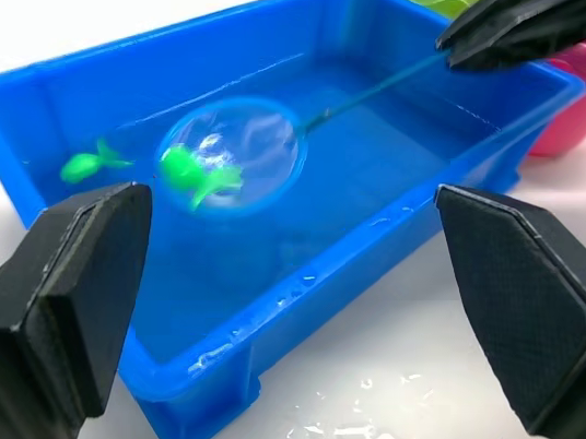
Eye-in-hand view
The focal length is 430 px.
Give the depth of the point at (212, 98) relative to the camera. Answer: Maybe 29.3cm.
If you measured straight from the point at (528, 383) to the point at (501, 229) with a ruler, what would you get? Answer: About 2.6cm apart.
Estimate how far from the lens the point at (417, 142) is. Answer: It's 29.9cm away.
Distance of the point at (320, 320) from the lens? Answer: Somewhere near 20.9cm.
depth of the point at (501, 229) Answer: I'd say 7.7cm.
